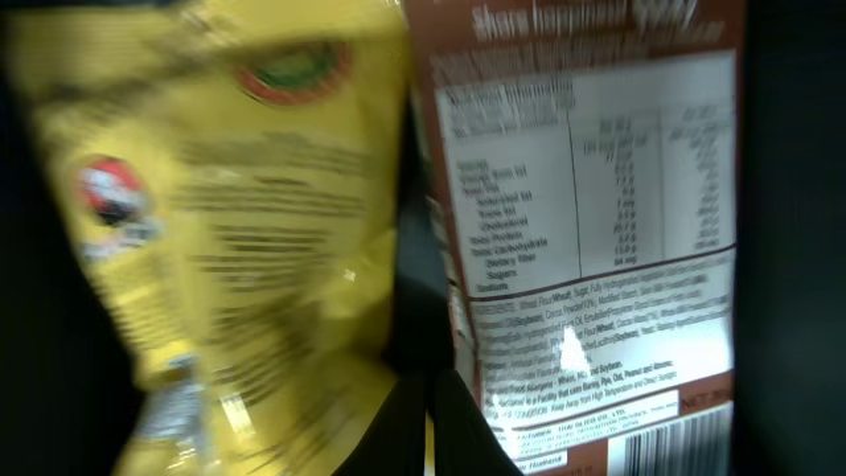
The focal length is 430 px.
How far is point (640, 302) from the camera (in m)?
0.104
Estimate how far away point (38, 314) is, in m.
0.116
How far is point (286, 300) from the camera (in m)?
0.103
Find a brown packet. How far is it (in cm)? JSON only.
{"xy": [576, 99], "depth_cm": 9.3}
